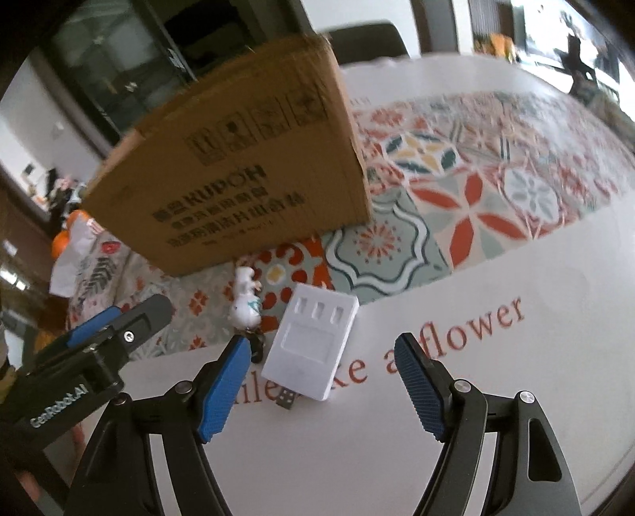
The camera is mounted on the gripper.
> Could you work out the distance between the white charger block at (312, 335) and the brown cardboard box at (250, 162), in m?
Around 0.121 m
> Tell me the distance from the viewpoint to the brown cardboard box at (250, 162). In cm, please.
Around 13.9 cm
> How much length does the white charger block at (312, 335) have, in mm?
Around 73 mm
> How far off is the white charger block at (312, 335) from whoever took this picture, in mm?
Around 160 mm
